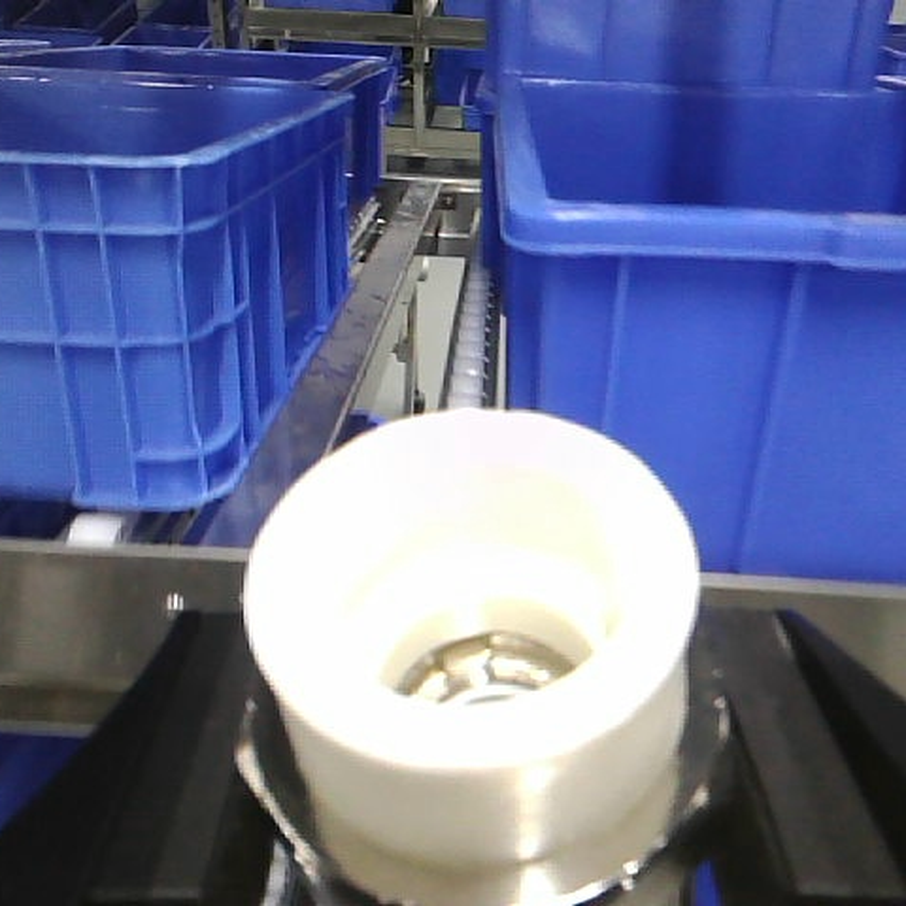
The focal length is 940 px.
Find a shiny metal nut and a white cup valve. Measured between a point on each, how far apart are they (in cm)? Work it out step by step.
Shiny metal nut: pixel (486, 669), depth ~ 10.0 cm
White cup valve: pixel (470, 569), depth ~ 10.8 cm
Offset across the image ~ 1.0 cm
Depth offset = 10.8 - 10.0 = 0.8 cm
Distance = sqrt(offset across the image**2 + depth offset**2) = sqrt(1.0**2 + 0.8**2) = 1.3 cm
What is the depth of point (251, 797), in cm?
8.8
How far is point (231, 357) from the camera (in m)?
0.446
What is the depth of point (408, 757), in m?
0.079
